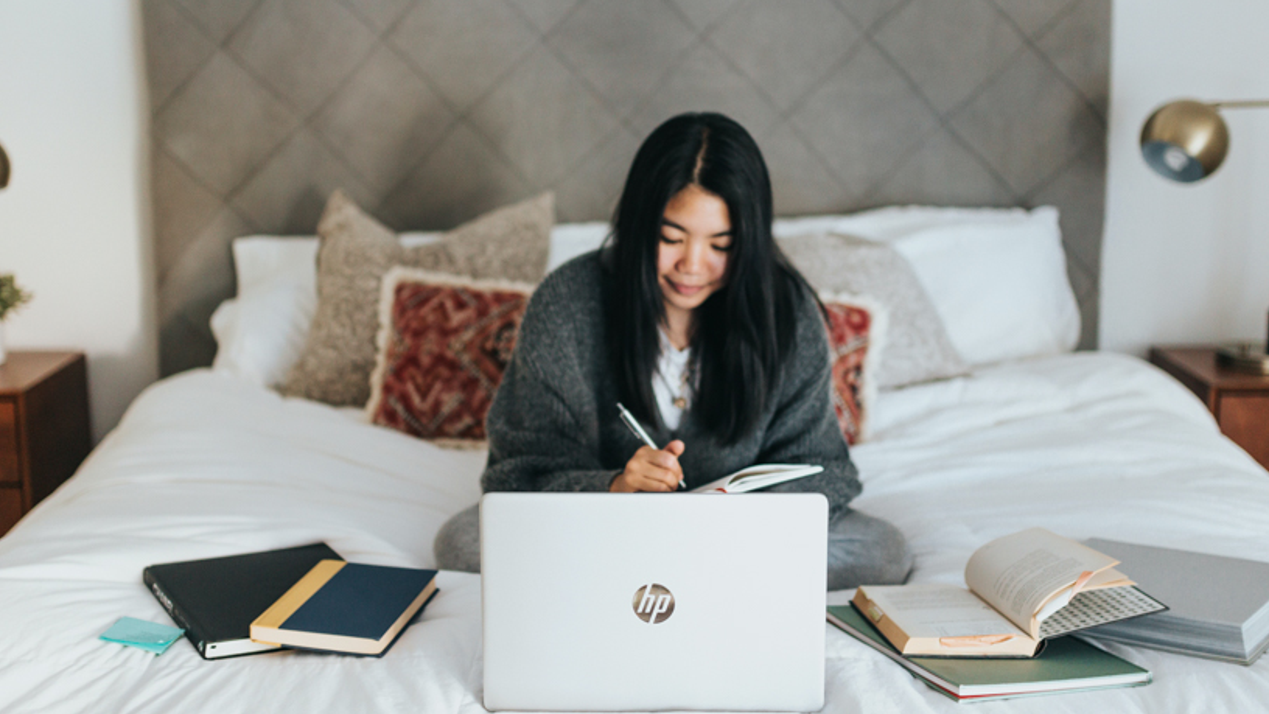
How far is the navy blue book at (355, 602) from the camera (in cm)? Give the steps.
Opposite edges: (250, 636), (436, 572)
Actual size ≈ 21.3 cm
Size in the image = sqrt((436 - 250)^2 + (636 - 572)^2) = 197 px
Focal length ≈ 1190 px
Depth = focal length * actual size / size in the image = 1190 * 21.3 / 197 = 128.7 cm
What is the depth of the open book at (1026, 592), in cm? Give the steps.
Opposite edges: (854, 594), (1162, 608)
Actual size ≈ 32.0 cm
Size in the image = sqrt((1162 - 854)^2 + (608 - 594)^2) = 308 px
Depth = focal length * actual size / size in the image = 1190 * 32.0 / 308 = 123.6 cm
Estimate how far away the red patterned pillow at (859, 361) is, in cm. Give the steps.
Opposite edges: (846, 294), (860, 442)
Actual size ≈ 27.6 cm
Size in the image = sqrt((860 - 846)^2 + (442 - 294)^2) = 149 px
Depth = focal length * actual size / size in the image = 1190 * 27.6 / 149 = 220.4 cm
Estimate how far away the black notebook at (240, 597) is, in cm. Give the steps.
Opposite edges: (144, 584), (341, 558)
Actual size ≈ 22.8 cm
Size in the image = sqrt((341 - 144)^2 + (584 - 558)^2) = 199 px
Depth = focal length * actual size / size in the image = 1190 * 22.8 / 199 = 136.3 cm
